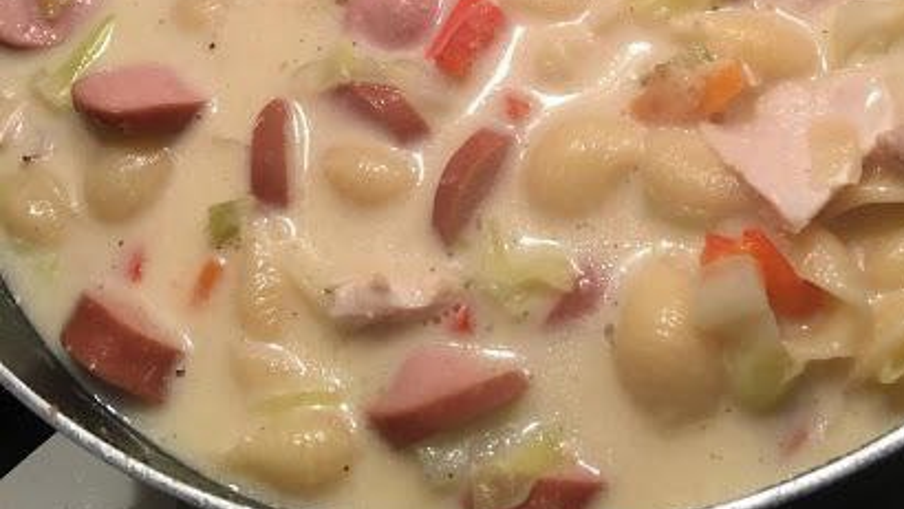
depth reading for the sliced sausage at [444, 391]: 39 centimeters
the sliced sausage at [444, 391] ↔ the spot at [719, 309] distance: 5 centimeters
the spot at [671, 40] depth: 43 centimeters
the spot at [719, 309] depth: 38 centimeters
true distance the spot at [281, 36] to the spot at [671, 40]: 8 centimeters
estimated depth of the spot at [494, 106]: 43 centimeters
viewer distance to the spot at [281, 36]: 45 centimeters
